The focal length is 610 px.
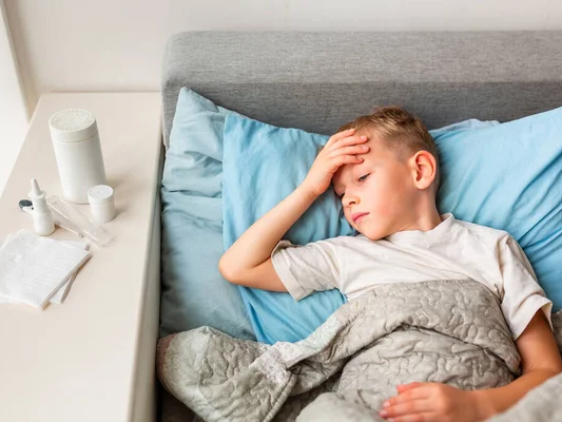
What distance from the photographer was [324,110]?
1.46m

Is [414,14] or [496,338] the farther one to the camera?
[414,14]

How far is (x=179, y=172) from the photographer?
137cm

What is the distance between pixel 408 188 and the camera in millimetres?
1210

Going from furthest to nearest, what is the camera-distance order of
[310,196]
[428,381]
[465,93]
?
1. [465,93]
2. [310,196]
3. [428,381]

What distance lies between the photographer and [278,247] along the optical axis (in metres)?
1.22

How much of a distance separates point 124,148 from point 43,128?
0.22 metres

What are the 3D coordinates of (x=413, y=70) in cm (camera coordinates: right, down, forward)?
(31, -33, 144)

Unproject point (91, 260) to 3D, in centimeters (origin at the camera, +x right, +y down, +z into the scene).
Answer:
(-36, 9, 114)

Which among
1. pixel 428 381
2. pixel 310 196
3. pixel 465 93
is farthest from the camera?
pixel 465 93

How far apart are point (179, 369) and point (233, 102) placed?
65cm

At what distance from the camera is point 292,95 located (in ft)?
4.69

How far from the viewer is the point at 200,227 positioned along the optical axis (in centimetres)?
133

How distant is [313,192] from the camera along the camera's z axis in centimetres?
123

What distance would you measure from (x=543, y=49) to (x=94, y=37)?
1.12 metres

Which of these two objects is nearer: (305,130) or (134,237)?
(134,237)

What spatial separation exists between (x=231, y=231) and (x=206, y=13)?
598mm

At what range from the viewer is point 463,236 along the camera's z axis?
4.02ft

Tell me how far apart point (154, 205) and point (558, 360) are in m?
0.85

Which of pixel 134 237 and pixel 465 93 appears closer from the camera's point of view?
pixel 134 237

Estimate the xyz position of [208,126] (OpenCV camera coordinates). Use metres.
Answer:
(-0.16, -0.19, 1.36)

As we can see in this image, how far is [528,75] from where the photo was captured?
4.80ft

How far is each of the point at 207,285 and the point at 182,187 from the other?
0.25 metres
